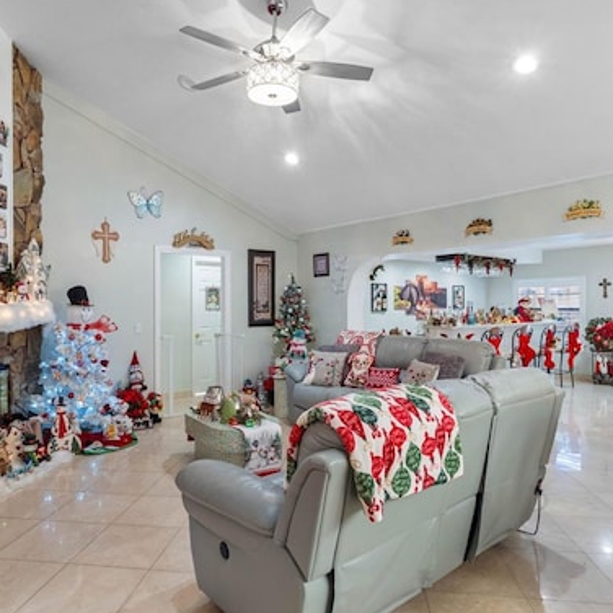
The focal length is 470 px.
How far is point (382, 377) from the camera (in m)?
5.043
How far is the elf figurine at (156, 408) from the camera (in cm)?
572.7
